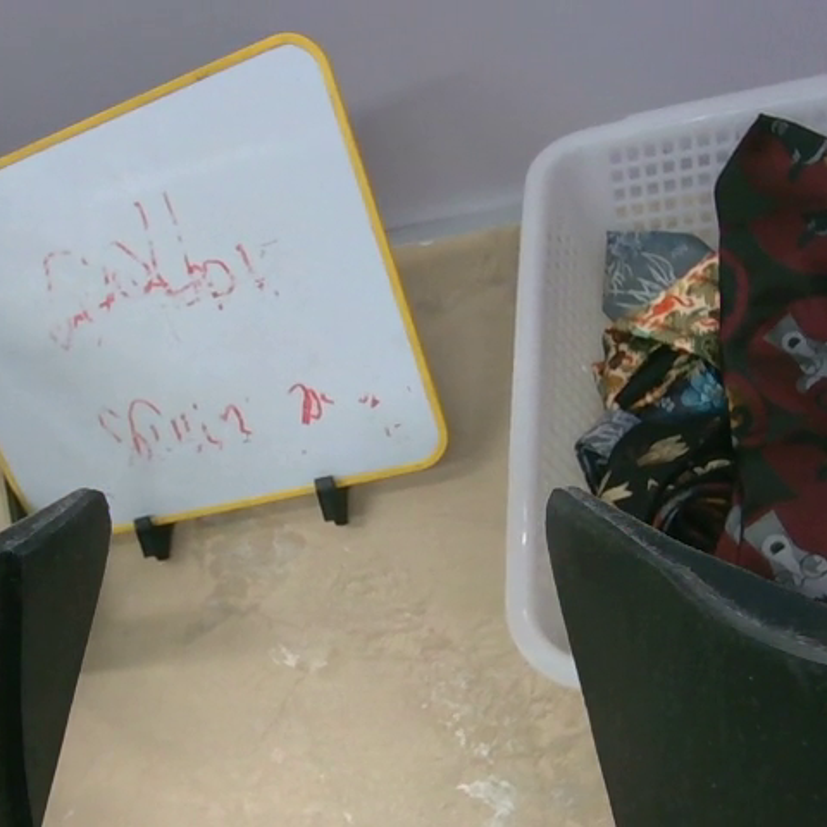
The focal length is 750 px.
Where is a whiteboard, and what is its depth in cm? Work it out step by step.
Location: (150, 271)
Opposite edges: (96, 118), (226, 509)
Size in pixels = √((226 - 96)² + (509 - 118)²) = 412 px
Physical size ≈ 27.5 cm
Depth = focal length × physical size / size in pixels = 750 × 27.5 / 412 = 50.1 cm
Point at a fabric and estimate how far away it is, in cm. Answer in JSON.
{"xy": [810, 466], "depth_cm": 36.0}
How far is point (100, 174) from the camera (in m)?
0.47
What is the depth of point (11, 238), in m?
0.50
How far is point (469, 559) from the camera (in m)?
0.49
